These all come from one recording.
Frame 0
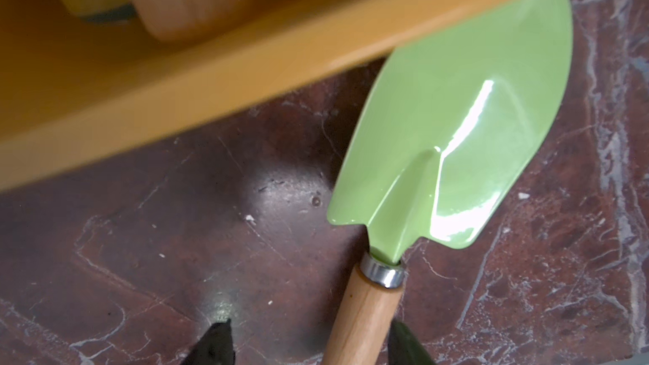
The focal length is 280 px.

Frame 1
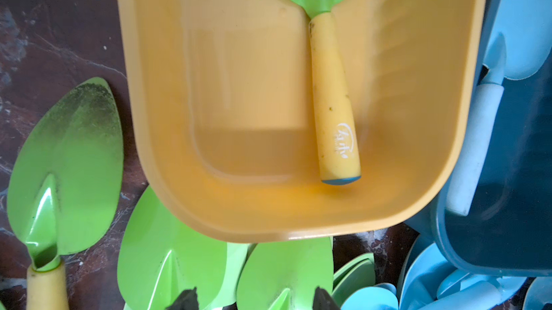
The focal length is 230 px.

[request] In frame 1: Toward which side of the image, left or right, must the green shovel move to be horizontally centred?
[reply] right
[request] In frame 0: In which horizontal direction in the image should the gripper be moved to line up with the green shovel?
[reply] right
